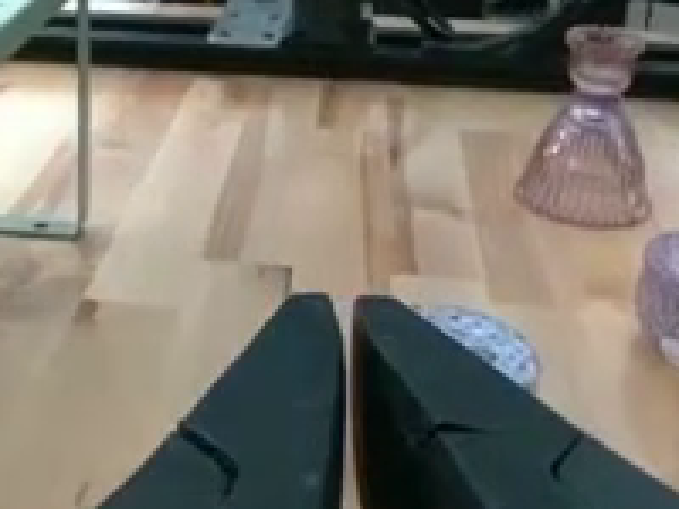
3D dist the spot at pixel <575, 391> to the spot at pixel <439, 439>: 33.7 centimetres
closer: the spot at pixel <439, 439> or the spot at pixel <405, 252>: the spot at pixel <439, 439>
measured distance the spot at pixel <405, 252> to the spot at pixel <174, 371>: 13.4 centimetres
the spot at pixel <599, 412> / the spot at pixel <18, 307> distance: 22.0 centimetres
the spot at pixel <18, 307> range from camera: 42.8 centimetres
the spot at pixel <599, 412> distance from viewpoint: 39.5 centimetres
